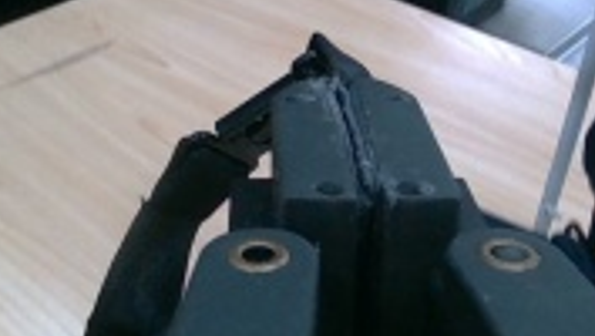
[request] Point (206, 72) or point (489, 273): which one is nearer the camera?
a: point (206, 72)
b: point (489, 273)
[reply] b
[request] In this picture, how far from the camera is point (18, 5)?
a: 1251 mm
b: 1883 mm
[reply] a
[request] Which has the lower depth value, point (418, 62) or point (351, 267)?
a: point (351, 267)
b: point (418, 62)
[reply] a
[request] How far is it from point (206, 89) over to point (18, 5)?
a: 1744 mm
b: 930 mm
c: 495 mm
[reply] b
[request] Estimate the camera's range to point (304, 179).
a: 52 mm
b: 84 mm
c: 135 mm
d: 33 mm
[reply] b
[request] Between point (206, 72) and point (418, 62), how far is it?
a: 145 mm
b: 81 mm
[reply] a
